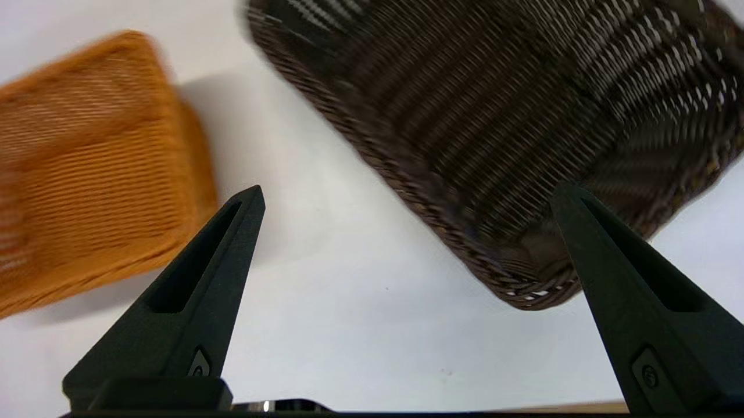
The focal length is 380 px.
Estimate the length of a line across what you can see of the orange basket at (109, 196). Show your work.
Actual span ≈ 19.9 cm
Edges: (50, 66), (119, 279)
Apparent span = √((119 - 50)² + (279 - 66)²) = 224 px
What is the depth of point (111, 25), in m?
0.413
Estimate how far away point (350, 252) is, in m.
0.352
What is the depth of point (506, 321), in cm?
32.2
